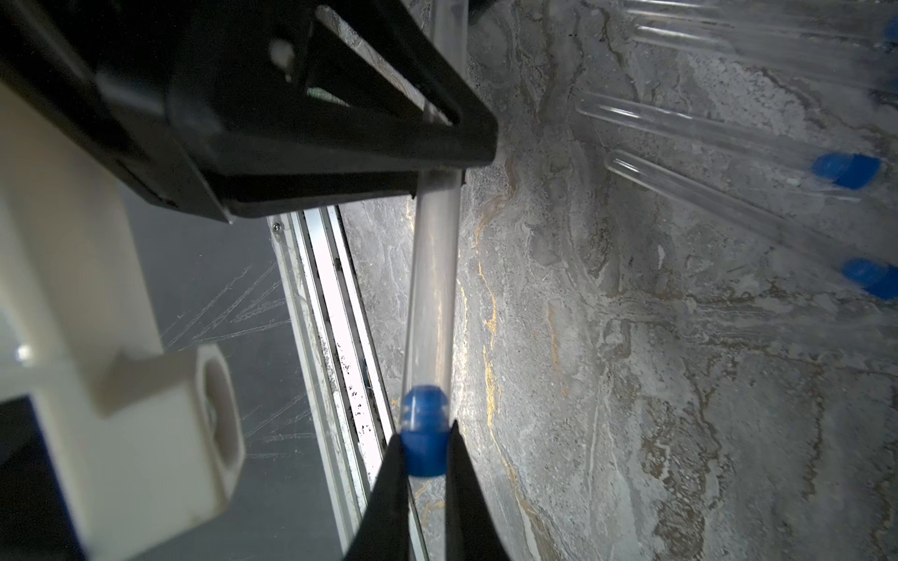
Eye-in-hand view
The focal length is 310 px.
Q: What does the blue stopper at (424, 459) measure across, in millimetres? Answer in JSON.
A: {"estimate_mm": 14}
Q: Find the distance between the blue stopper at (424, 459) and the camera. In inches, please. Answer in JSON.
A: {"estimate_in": 3.4}
